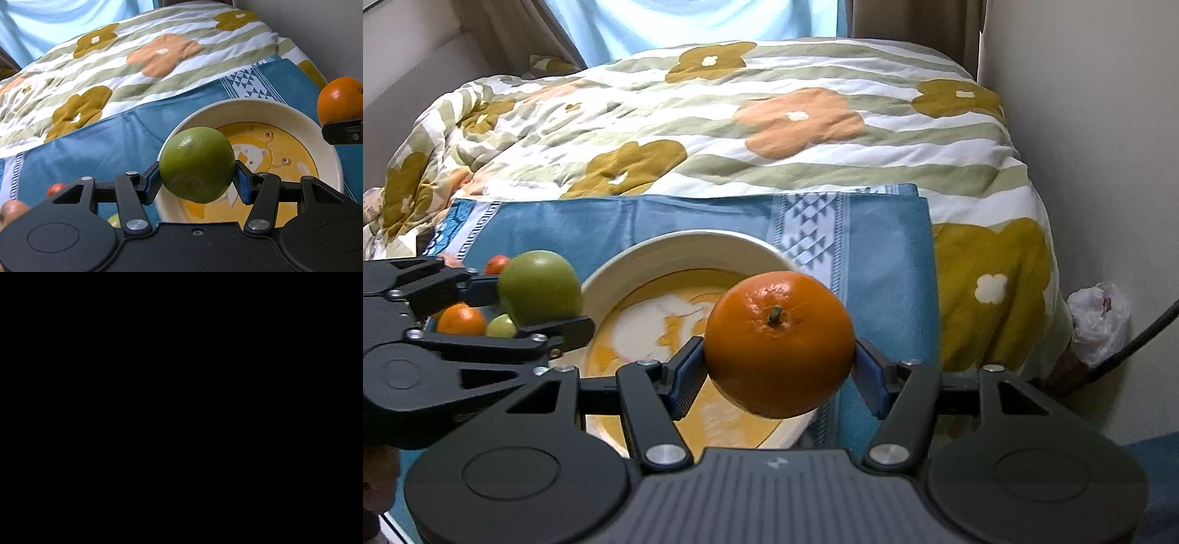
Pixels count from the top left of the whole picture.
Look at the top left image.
<question>Can you tell whether the green fruit at (197, 165) is broader than 8 cm? Write 1 for yes and 0 for no.</question>
<answer>0</answer>
<question>What's the spatial distance between the orange at (345, 100) and the bowl at (260, 107) in centimetres?</question>
<answer>13.4</answer>
<question>The green fruit at (197, 165) and the bowl at (260, 107): which one is nearer to the camera?</question>
<answer>green fruit</answer>
